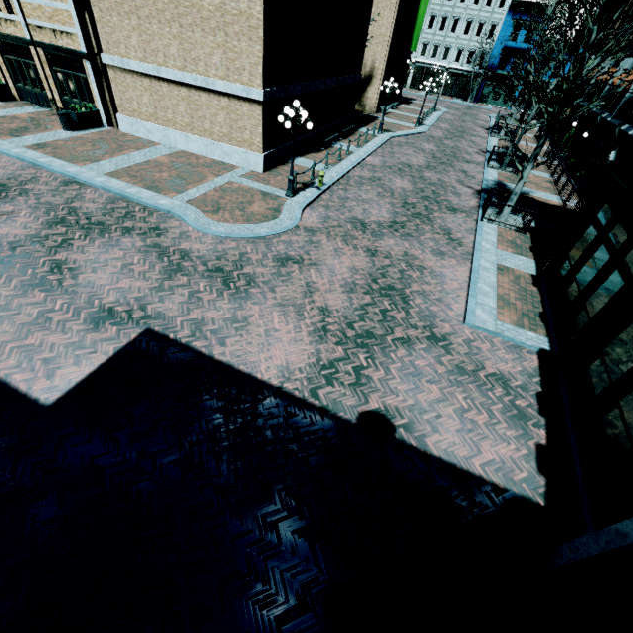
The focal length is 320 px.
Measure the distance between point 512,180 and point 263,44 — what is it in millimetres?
16919

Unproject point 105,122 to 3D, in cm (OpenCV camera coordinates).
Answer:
(-1216, -1113, 1828)

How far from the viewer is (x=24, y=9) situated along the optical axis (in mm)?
16260

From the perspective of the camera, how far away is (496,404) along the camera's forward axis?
24.9 ft

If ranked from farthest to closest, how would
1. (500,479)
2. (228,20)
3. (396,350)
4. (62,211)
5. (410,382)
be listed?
(228,20)
(62,211)
(396,350)
(410,382)
(500,479)

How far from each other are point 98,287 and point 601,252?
1409 cm

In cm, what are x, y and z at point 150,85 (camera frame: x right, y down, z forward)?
(-832, -1162, 1595)

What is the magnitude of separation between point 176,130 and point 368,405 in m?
17.5

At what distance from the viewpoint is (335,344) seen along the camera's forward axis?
8.36 metres

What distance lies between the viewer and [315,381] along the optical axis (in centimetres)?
743

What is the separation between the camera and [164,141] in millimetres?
17499

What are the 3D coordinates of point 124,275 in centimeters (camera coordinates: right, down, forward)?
(-563, -121, 935)

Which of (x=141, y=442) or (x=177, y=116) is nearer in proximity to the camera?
(x=141, y=442)

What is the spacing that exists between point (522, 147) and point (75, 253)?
34.4m

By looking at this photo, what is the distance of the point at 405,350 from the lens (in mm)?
8511

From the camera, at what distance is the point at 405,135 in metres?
26.6

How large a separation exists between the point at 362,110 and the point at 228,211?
25904 mm

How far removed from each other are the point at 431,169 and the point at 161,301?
19.0 metres

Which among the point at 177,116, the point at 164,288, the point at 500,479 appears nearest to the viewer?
the point at 500,479

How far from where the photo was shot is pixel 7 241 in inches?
387

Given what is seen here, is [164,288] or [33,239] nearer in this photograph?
[164,288]

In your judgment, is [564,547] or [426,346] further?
[426,346]

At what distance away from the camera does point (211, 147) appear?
16534 millimetres
